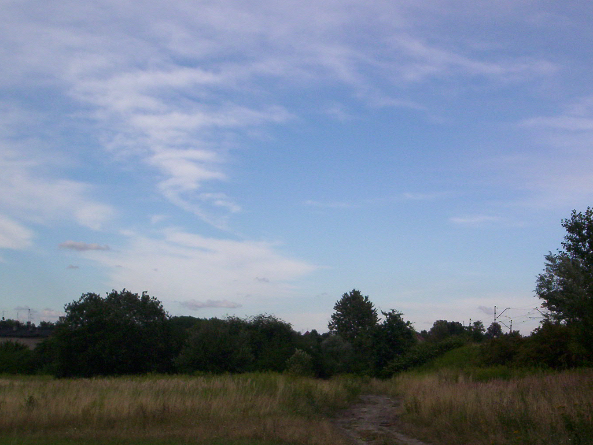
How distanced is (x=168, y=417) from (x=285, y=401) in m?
5.90

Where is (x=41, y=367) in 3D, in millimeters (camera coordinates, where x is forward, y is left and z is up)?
(52004, 23455, -13434)

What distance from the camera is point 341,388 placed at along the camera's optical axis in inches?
1033

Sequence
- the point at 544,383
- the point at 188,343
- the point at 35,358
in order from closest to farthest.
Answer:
the point at 544,383 → the point at 188,343 → the point at 35,358

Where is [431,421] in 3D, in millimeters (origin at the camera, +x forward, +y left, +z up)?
(16608, -4114, -6074)

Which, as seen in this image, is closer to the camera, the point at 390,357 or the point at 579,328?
the point at 579,328

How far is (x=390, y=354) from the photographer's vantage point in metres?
46.0

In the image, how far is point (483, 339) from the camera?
217ft

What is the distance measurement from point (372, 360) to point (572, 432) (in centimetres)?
3654

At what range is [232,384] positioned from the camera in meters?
22.6

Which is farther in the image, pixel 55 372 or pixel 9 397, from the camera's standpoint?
pixel 55 372

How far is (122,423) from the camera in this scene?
14814 millimetres

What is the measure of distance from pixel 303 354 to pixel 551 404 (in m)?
23.2

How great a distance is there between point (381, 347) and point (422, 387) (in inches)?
899

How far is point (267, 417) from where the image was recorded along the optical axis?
16266 mm

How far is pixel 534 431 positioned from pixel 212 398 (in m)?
10.7

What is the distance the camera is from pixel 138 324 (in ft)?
161

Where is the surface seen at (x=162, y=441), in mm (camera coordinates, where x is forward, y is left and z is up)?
(11952, 2876, -4728)

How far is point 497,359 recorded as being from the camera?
3167 centimetres

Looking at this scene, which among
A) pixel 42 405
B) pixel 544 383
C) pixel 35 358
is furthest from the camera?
pixel 35 358

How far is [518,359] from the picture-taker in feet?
92.3

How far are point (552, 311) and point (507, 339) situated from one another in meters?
8.65

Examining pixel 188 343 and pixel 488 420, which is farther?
pixel 188 343
